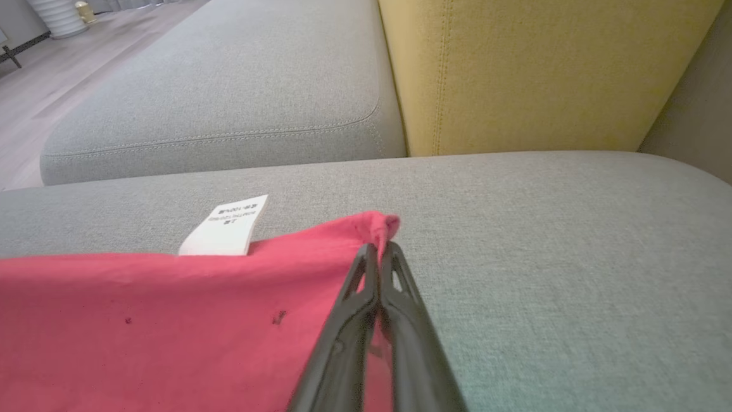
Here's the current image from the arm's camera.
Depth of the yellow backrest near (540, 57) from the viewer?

31.1 centimeters

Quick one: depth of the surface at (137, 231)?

24.3 centimeters

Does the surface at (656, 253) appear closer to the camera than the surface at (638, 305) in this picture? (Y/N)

N

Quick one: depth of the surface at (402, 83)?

48.7 centimeters

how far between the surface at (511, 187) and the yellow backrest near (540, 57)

15.5 centimeters

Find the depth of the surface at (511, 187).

25.3 centimeters

